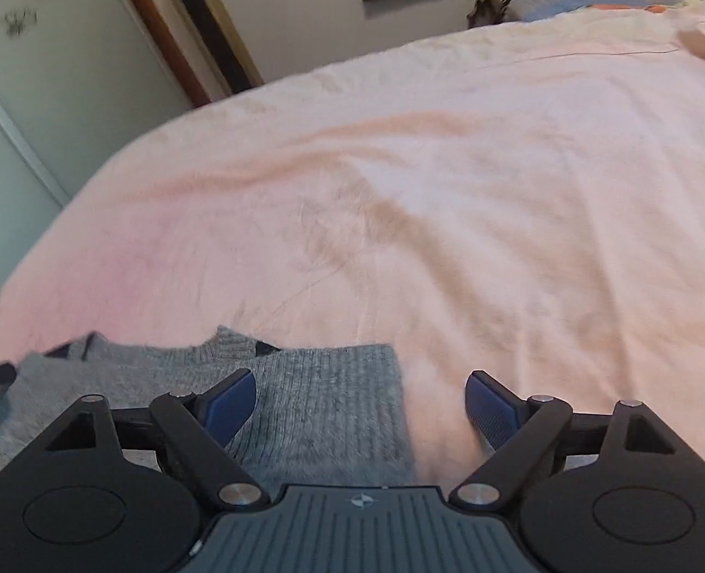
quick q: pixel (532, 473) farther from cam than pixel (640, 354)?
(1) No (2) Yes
1

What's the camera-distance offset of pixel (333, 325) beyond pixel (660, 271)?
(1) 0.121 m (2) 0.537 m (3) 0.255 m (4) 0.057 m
4

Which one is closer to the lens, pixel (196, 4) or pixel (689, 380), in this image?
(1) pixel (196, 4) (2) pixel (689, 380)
2

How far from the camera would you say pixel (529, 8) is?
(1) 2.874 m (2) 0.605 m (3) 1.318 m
2

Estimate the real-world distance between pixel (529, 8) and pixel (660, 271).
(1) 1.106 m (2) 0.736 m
2

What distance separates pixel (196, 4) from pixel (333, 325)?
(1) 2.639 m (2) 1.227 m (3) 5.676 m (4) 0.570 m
2

